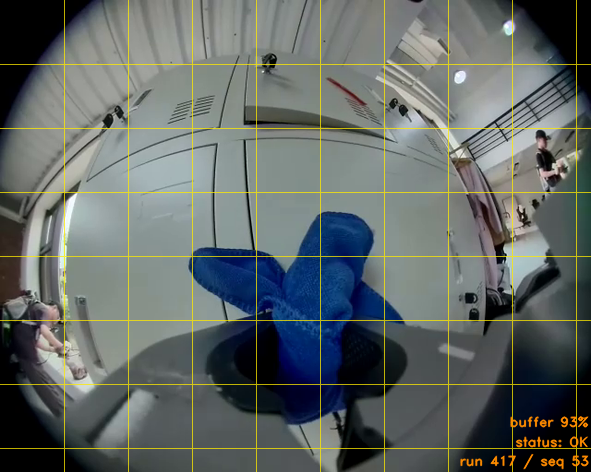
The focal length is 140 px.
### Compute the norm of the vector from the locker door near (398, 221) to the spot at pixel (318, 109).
0.182 m.

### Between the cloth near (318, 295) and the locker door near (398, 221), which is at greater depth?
The locker door.

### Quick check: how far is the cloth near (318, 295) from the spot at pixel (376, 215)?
0.120 m.

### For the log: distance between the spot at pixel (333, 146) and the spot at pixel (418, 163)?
0.195 m.

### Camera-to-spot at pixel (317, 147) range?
0.147 m.

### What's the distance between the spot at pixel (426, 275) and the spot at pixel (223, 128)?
0.315 m.

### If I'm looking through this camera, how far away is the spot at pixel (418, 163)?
0.198 m.

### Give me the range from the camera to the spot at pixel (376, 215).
0.143 m.

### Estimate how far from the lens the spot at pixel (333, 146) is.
0.153 m.

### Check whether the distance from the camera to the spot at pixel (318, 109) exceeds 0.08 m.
Yes.

